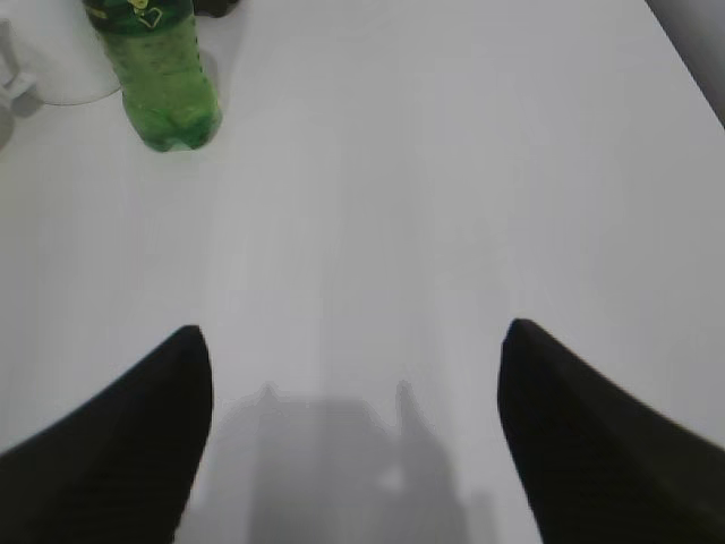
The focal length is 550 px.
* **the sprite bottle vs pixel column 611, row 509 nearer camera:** Pixel column 611, row 509.
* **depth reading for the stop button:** Stop button not visible.
